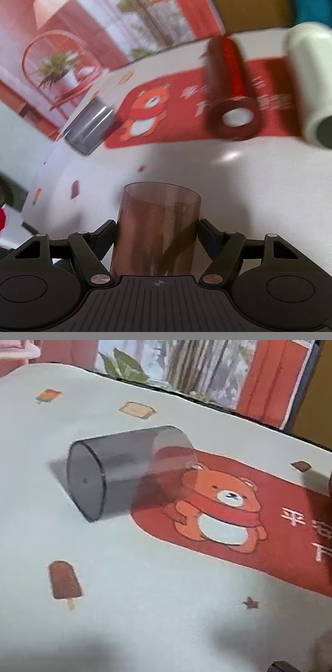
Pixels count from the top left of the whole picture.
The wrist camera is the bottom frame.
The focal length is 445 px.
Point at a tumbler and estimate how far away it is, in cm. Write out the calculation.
Position in the image: (129, 471)
Edges: (63, 487), (196, 454)
Apparent span = sqrt((196 - 63)**2 + (487 - 454)**2) = 137 px
Actual span ~ 11.5 cm
Depth = focal length * actual span / apparent span = 445 * 11.5 / 137 = 37.4 cm
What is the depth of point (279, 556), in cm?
38.2
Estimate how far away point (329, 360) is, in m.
0.68
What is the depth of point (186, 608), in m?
0.32
